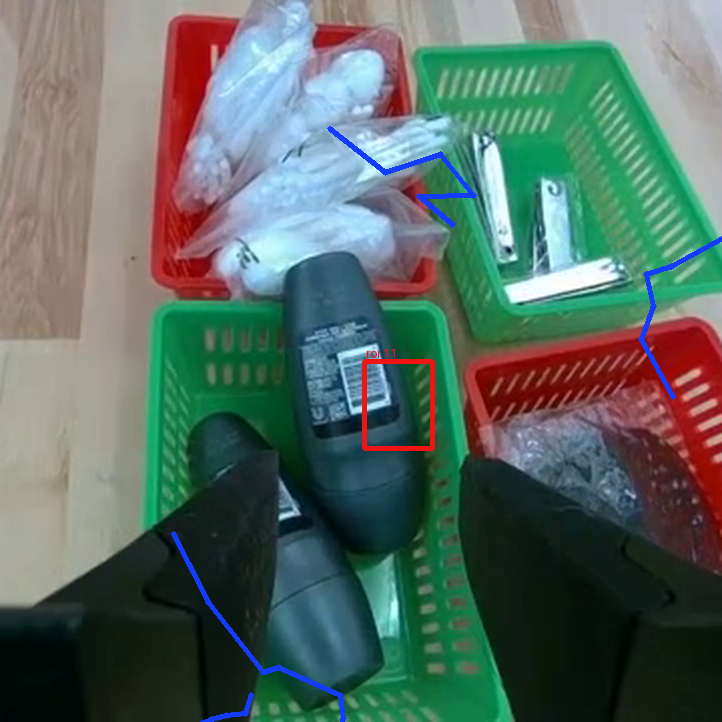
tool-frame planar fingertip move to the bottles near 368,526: 12 mm to the right; 84 mm down.
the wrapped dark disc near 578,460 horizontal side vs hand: Right.
